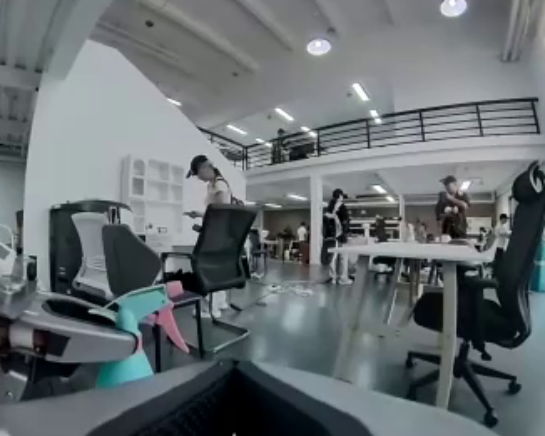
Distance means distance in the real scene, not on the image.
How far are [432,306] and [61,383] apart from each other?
73.06 inches

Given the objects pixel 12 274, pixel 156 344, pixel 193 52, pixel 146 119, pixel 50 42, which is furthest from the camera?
pixel 193 52

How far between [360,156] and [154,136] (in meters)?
4.233

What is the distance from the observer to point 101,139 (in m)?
2.728

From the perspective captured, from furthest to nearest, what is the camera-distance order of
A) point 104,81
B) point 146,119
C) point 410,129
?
point 410,129
point 146,119
point 104,81

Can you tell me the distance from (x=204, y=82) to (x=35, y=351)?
8.724 meters

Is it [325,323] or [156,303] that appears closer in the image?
[156,303]

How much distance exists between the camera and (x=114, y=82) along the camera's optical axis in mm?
2924

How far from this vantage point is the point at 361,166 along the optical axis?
559.3 cm

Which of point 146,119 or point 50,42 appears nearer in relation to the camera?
point 50,42

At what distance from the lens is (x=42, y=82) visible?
5.749ft

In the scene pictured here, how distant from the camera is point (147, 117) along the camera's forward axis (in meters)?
3.474

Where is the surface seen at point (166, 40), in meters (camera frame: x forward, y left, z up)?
(5.465, 2.552, 4.613)

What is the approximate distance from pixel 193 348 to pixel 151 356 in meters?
0.281

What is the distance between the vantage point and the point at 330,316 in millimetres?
2308

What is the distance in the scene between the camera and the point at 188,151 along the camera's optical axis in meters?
4.133

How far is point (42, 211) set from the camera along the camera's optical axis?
1.793m

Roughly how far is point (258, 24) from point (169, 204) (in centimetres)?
506.1

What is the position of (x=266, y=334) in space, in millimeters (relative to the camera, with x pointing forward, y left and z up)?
(1804, 29, -889)

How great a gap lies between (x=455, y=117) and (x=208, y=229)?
580.6 cm

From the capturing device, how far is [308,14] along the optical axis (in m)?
5.144

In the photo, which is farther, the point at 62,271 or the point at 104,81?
the point at 104,81

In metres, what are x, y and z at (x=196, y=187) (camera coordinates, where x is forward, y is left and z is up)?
(4.167, 1.283, 0.528)
